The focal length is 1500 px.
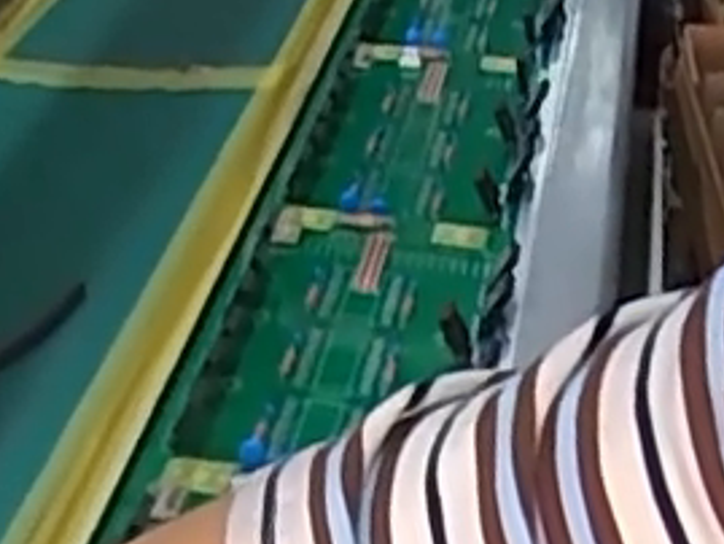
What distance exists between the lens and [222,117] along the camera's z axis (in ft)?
2.629

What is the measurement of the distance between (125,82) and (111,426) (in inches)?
11.45

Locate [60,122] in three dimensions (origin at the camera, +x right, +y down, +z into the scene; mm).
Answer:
(-163, -81, 808)

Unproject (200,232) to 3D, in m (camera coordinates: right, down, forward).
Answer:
(-0.073, -0.018, 0.680)

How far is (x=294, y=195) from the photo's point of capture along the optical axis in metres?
0.718

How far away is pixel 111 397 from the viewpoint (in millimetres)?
586

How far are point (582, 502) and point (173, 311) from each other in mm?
364

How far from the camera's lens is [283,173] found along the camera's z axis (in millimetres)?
727

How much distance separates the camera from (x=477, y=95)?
0.808m

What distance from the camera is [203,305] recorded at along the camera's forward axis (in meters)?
0.640

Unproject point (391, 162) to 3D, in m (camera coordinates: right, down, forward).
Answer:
(0.015, -0.055, 0.748)

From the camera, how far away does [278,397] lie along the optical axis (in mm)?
600

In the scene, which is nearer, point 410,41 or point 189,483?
point 189,483

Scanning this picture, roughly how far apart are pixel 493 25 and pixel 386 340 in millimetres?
316

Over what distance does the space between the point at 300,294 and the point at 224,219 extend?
6.5cm

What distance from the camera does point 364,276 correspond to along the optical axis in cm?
66.7

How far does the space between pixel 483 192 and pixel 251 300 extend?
12.7 cm

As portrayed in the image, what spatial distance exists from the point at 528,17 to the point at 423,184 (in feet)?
0.685

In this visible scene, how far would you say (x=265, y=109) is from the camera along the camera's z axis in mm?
770
